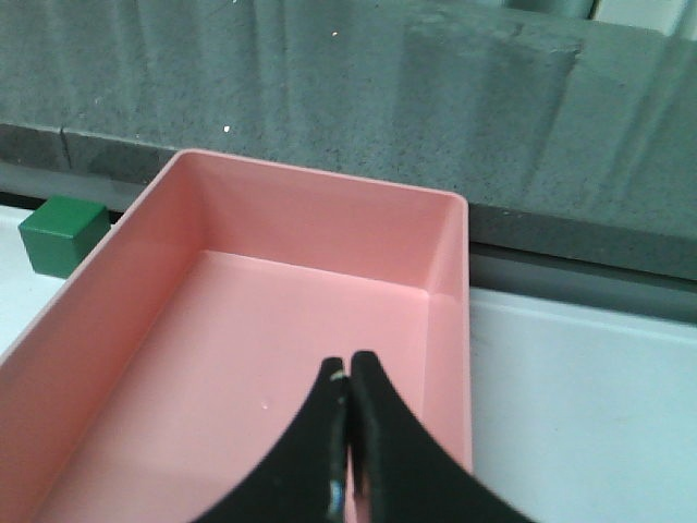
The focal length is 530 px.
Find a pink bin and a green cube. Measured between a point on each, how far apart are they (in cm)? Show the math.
Pink bin: pixel (168, 365), depth ≈ 39.2 cm
Green cube: pixel (63, 229), depth ≈ 43.6 cm
Gap in the image plane ≈ 14.1 cm
Depth gap = 43.6 − 39.2 = 4.4 cm
Straight-line distance = √(gap in the image plane² + depth gap²) = √(14.1² + 4.4²) = 14.8 cm
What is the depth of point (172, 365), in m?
0.393
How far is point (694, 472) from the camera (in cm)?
37.5
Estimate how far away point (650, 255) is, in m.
0.446
